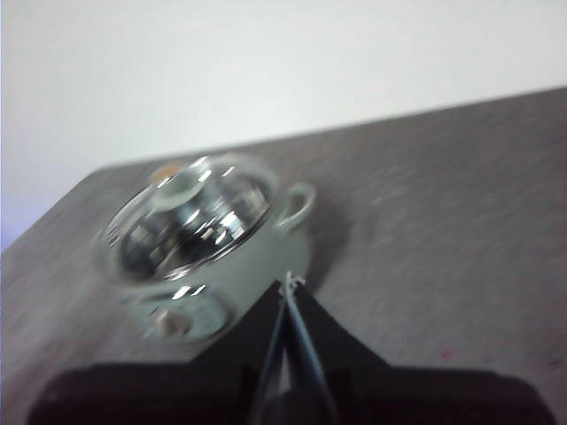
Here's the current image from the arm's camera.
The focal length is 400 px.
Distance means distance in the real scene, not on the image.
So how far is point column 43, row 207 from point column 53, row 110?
~42.9 centimetres

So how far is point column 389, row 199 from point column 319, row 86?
~31.5 centimetres

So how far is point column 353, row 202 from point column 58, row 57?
~76.5 centimetres

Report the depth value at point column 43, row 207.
~129.6 centimetres

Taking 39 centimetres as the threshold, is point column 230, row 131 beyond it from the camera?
Yes

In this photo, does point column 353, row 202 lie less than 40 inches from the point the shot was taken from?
Yes

